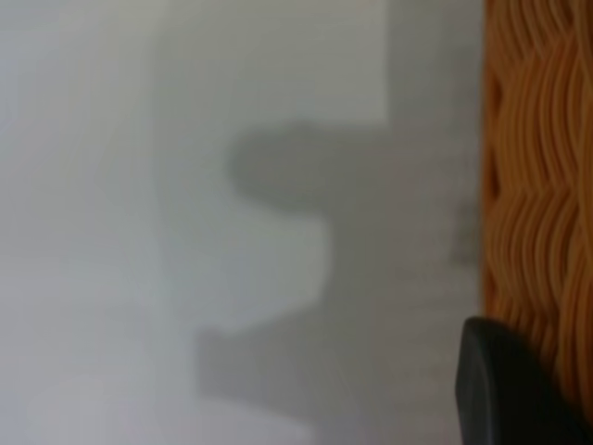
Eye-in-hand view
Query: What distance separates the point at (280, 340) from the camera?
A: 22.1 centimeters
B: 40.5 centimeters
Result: A
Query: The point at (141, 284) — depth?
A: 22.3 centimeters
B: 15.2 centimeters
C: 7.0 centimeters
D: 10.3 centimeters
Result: A
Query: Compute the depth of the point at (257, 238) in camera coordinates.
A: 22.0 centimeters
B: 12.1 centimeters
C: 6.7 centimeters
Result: A
